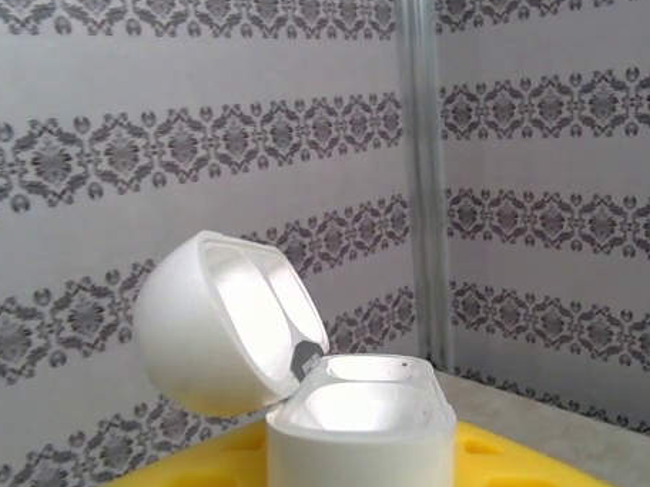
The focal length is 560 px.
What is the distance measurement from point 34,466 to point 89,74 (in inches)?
13.09

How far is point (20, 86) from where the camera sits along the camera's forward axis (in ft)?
1.471

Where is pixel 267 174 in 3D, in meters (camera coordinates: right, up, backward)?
(-0.062, 0.075, -0.613)

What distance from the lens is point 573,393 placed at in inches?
27.12

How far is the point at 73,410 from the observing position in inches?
19.66

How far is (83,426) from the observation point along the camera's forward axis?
50.6 cm

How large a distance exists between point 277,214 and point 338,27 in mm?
234

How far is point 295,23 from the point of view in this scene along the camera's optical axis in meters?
0.617

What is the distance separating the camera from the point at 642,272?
0.594 metres

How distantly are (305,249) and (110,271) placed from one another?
227 mm

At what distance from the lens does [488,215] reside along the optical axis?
0.722m

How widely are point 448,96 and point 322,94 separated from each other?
0.179 metres

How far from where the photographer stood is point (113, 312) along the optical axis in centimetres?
51.5

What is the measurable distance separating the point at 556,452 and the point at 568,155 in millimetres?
323

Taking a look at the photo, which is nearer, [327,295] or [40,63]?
[40,63]

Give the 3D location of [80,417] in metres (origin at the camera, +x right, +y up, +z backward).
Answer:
(-0.215, -0.154, -0.504)

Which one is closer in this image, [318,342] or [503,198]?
[318,342]

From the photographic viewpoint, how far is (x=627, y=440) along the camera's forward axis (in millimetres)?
556

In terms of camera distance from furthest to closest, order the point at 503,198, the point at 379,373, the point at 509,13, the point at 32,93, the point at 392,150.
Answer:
the point at 392,150 > the point at 503,198 > the point at 509,13 > the point at 32,93 > the point at 379,373

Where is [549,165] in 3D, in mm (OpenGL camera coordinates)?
(264, 91, -643)

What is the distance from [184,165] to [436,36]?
1.243 ft

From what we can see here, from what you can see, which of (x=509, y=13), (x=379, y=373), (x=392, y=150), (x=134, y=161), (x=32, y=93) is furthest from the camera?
(x=392, y=150)

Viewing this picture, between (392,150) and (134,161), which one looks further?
(392,150)
